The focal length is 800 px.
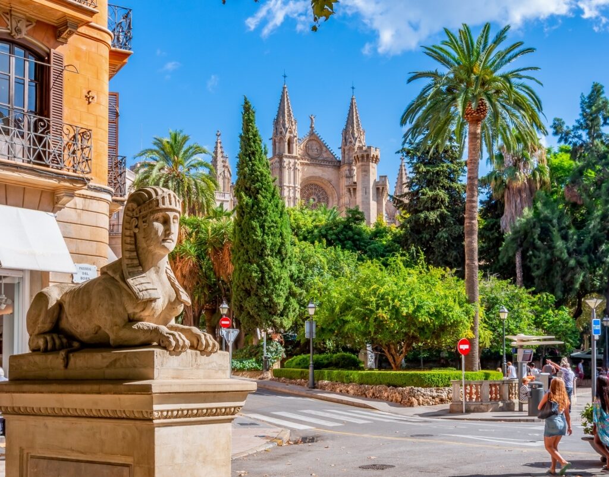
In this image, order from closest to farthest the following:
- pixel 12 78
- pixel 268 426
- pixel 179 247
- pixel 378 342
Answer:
pixel 12 78 < pixel 268 426 < pixel 378 342 < pixel 179 247

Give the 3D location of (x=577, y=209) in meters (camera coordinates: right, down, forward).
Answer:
(18.22, -1.91, 53.31)

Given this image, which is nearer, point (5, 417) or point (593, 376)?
point (5, 417)

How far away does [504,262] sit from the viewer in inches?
1984

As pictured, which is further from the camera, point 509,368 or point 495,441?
point 509,368

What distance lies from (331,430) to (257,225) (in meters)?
23.2

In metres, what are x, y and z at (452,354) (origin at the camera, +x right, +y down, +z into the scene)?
(8.68, 6.85, 46.88)

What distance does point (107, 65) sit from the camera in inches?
795

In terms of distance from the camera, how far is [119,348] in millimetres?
4719

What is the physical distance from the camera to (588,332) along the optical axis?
5978cm

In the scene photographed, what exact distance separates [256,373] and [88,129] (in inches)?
987

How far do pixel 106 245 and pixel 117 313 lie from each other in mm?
15388

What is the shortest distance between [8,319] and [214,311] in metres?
35.7

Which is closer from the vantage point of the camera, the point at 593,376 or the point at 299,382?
the point at 593,376

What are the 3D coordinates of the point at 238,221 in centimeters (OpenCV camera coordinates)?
(-364, -92, 4412)

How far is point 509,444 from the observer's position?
1720cm

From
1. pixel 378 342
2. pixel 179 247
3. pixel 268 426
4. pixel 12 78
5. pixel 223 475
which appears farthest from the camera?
pixel 179 247

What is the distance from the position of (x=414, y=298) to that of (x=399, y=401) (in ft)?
13.5

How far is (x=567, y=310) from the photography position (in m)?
47.1

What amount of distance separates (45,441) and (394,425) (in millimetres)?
18795

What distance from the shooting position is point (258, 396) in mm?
31266

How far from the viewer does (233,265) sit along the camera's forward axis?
148 ft

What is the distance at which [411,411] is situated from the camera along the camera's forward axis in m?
28.2
